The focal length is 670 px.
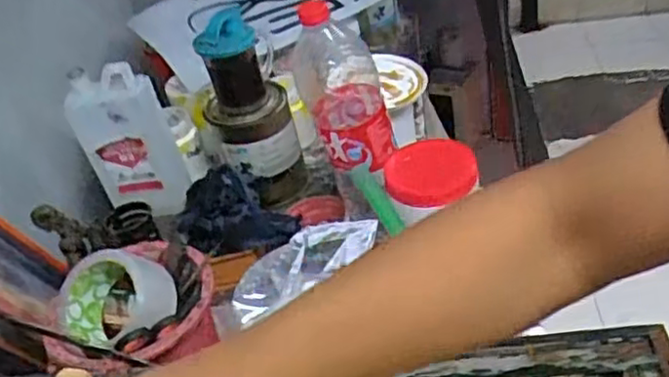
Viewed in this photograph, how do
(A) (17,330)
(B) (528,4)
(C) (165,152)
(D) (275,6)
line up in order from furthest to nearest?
(B) (528,4) > (D) (275,6) > (C) (165,152) > (A) (17,330)

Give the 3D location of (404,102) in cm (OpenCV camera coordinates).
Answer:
(8.8, -10.9, 84.1)

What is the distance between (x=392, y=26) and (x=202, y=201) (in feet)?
2.064

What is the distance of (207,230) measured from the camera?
804 mm

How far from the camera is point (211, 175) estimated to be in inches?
31.93

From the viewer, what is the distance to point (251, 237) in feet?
2.646

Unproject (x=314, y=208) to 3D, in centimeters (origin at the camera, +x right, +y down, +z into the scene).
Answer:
(-2.3, 2.5, 87.2)

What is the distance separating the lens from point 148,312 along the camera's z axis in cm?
68.9

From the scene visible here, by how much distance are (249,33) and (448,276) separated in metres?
0.591

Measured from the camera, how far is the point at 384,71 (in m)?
0.899

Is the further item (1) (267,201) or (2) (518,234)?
(1) (267,201)

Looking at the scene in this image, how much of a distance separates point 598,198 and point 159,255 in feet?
1.647

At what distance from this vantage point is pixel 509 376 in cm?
45.4

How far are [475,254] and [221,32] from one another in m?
0.560

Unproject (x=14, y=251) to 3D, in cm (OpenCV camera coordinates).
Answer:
(-33.4, 6.6, 77.4)

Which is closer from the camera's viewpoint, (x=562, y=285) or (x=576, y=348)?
(x=562, y=285)

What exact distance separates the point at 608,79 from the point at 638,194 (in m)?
2.408

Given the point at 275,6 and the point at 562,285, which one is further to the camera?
the point at 275,6

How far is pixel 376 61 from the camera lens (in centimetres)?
89.7

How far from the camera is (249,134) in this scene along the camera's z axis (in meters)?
0.877

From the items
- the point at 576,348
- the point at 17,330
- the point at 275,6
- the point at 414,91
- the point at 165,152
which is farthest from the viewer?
the point at 275,6

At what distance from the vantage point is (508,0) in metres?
2.483

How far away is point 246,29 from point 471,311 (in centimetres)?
59.4
